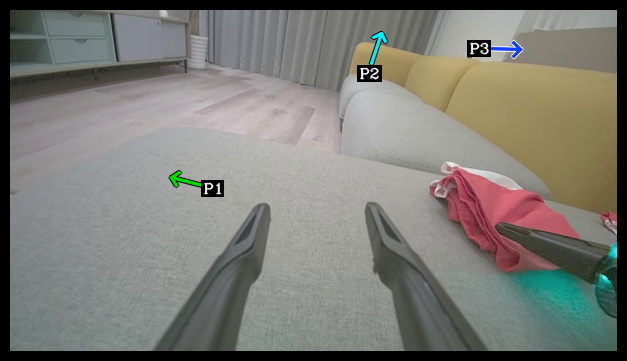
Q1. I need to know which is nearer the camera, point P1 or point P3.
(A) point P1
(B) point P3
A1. (A) point P1

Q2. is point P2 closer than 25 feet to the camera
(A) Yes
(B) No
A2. (A) Yes

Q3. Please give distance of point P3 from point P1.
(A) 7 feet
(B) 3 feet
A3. (A) 7 feet

